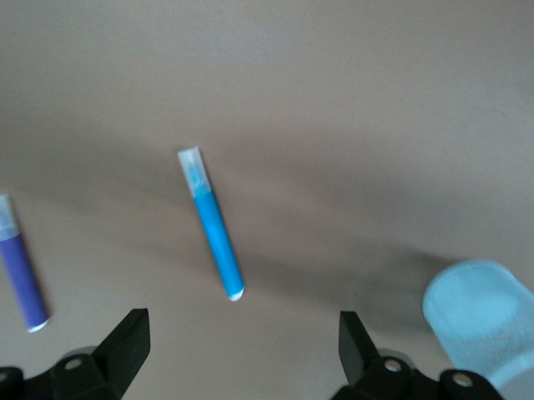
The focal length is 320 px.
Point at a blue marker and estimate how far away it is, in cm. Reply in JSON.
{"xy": [213, 226], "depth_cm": 25.7}
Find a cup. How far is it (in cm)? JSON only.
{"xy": [480, 320], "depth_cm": 28.8}
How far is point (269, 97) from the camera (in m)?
0.229
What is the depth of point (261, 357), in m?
0.316
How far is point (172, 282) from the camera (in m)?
0.288
